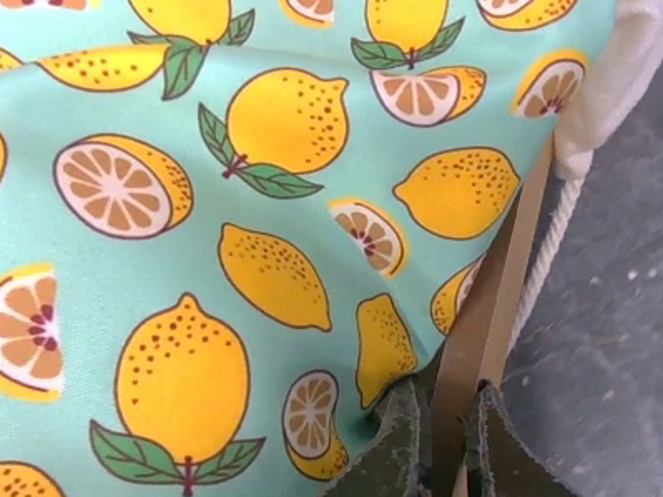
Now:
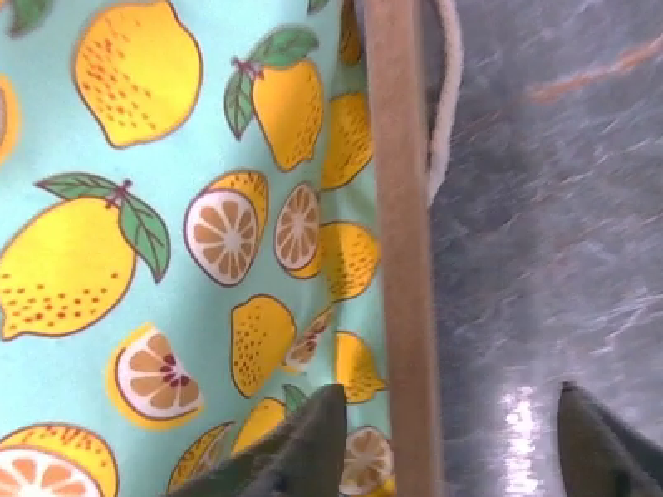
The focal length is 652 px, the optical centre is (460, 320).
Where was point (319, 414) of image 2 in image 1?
on the gripper
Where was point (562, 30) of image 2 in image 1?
out of view
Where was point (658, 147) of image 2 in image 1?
out of view
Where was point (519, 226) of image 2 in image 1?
out of view
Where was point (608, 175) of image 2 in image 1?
out of view
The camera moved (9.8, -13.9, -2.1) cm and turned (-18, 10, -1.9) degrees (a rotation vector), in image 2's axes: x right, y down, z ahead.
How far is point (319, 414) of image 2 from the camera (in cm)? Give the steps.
Match in image 1: it moves with the camera, so can't triangulate
Depth ≈ 12.5 cm
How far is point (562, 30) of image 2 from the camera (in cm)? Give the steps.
Match in image 1: out of view, so can't triangulate
Depth ≈ 23.3 cm
